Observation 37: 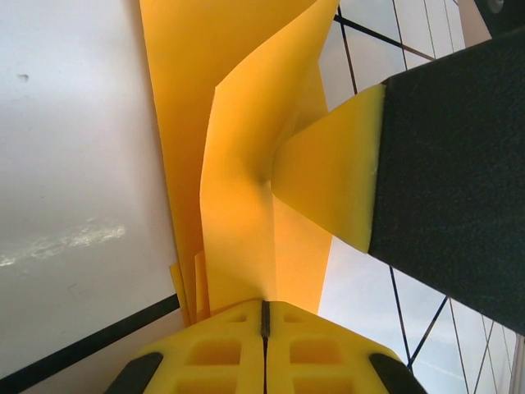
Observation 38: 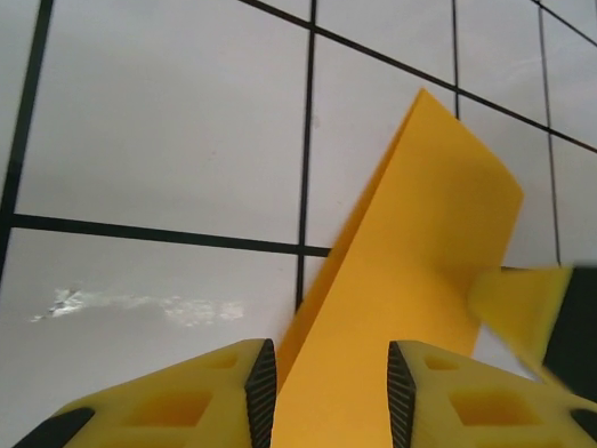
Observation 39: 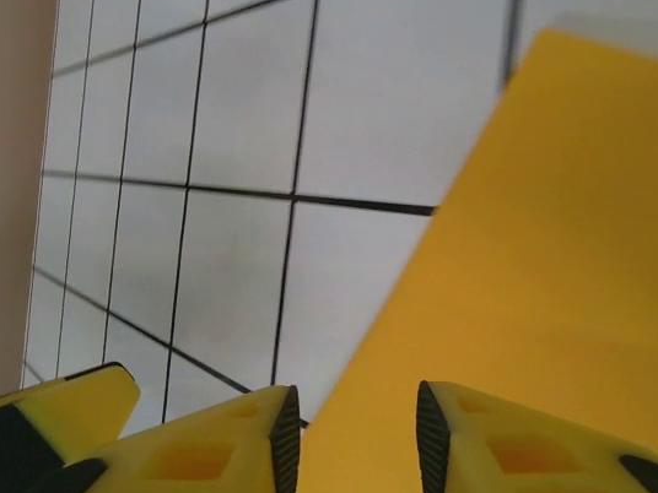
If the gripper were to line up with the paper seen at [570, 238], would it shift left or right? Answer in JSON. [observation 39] {"answer": "right"}
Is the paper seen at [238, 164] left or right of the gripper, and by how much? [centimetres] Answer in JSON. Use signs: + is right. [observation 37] {"right_cm": -0.8}
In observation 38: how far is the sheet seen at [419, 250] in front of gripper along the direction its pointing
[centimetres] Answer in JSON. {"answer_cm": 11.6}
